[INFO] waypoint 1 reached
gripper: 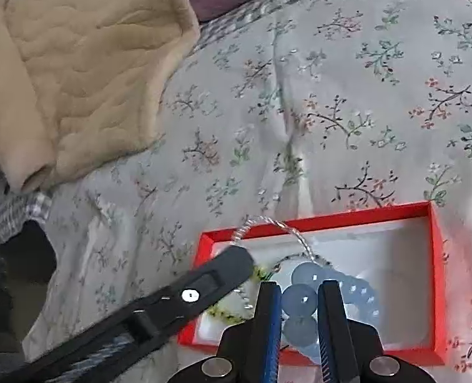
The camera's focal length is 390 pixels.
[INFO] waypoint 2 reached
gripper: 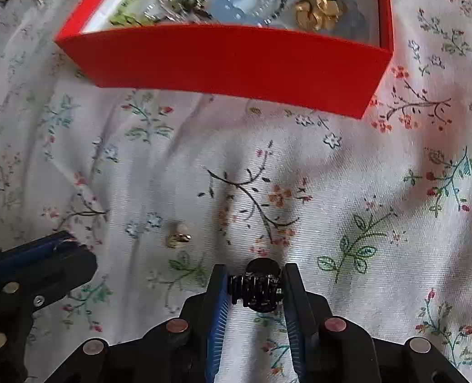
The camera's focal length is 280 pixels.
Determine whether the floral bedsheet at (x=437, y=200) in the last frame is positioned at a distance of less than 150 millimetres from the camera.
yes

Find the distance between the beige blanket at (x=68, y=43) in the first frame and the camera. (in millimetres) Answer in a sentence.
The depth of the beige blanket at (x=68, y=43) in the first frame is 687 millimetres.

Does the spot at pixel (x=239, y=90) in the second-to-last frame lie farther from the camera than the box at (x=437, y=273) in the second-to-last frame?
yes

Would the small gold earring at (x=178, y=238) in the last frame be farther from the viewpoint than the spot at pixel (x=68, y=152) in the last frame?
no

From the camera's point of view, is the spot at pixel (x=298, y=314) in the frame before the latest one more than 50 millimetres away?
yes

